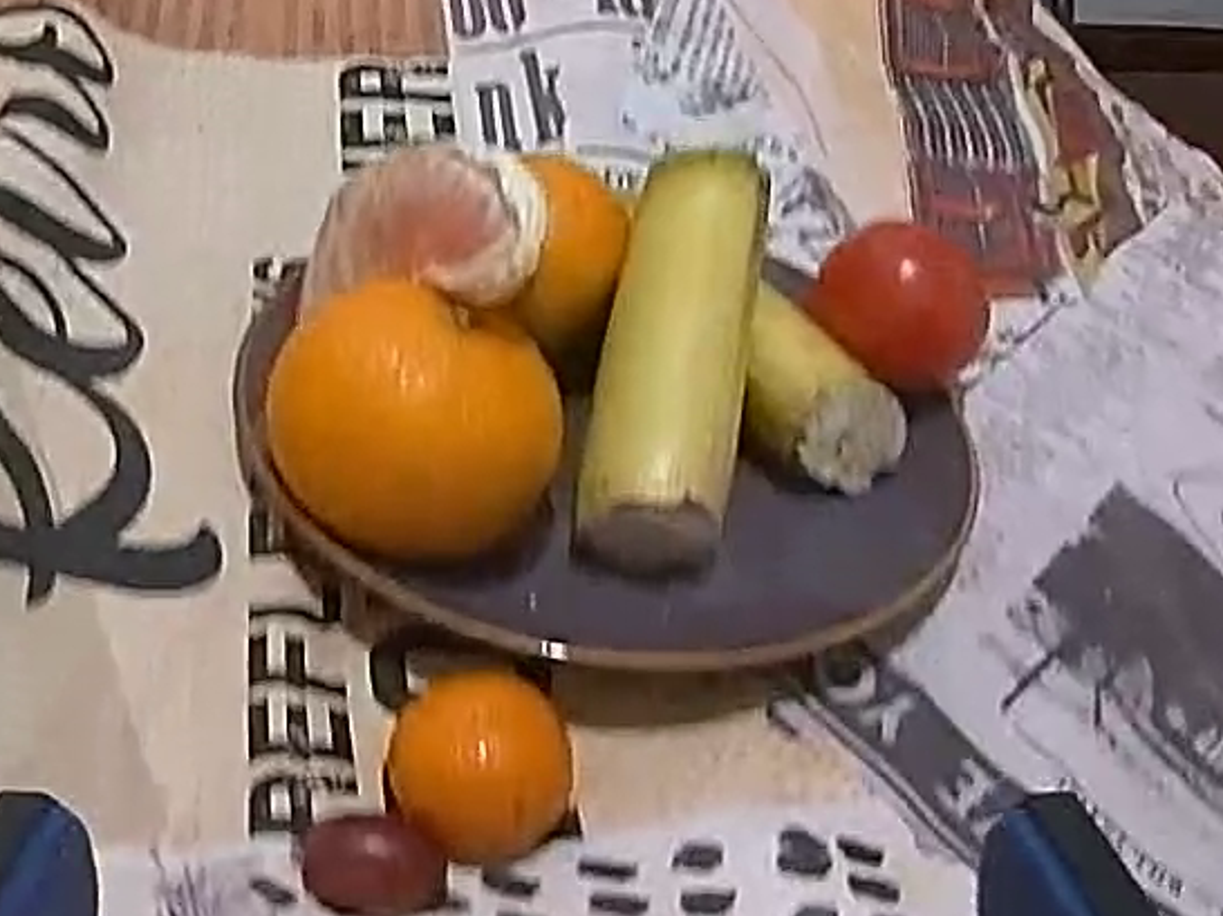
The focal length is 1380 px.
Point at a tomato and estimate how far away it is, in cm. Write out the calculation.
Pixel: (906, 303)
Endpoints: (841, 244), (972, 359)
Apparent span = sqrt((972 - 841)^2 + (359 - 244)^2) = 174 px
True span: about 4.8 cm
Distance = focal length * true span / apparent span = 1380 * 4.8 / 174 = 38.1 cm
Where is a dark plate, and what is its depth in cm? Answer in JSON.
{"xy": [807, 574], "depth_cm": 32.9}
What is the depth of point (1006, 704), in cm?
31.8
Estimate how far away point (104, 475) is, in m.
0.334
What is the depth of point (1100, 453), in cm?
38.4
